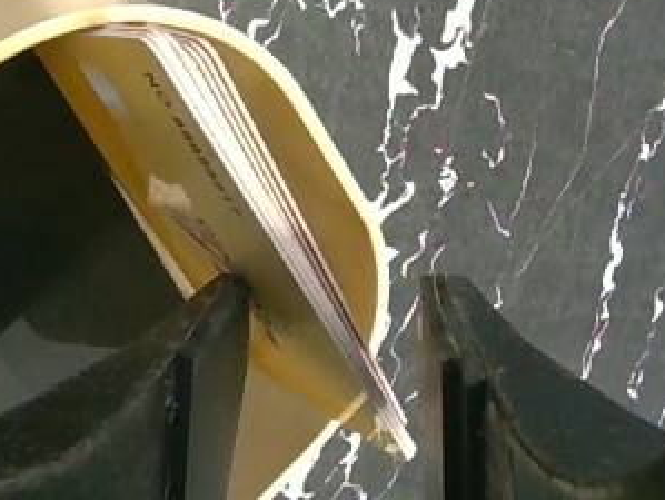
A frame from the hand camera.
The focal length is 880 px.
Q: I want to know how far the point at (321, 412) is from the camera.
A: ~16.9 cm
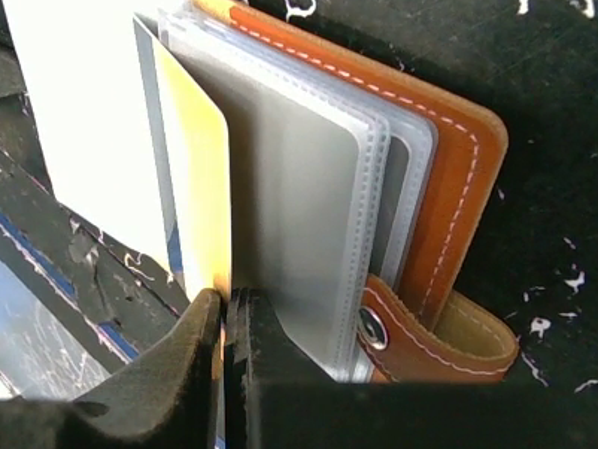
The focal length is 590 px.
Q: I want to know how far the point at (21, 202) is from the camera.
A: ~29.7 cm
